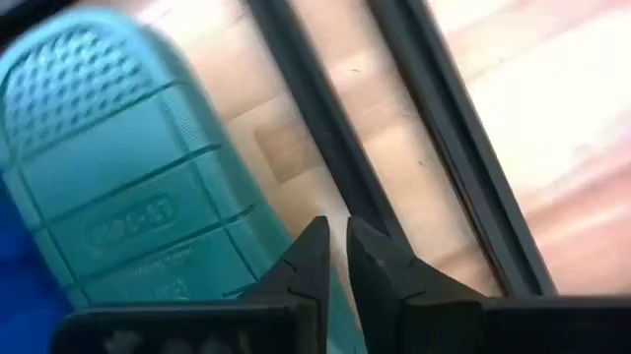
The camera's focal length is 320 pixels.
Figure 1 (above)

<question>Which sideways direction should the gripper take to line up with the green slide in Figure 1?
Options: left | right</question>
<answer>left</answer>
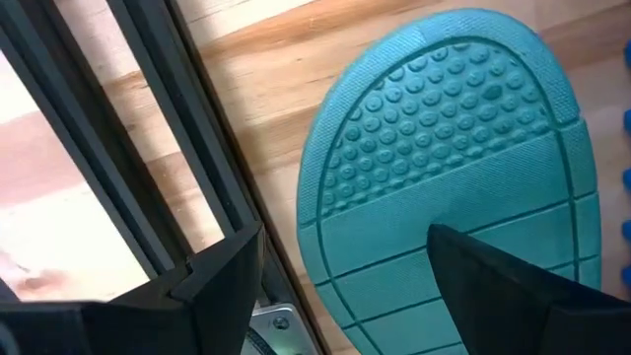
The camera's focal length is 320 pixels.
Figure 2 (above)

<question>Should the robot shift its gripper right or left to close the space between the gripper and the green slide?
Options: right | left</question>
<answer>right</answer>
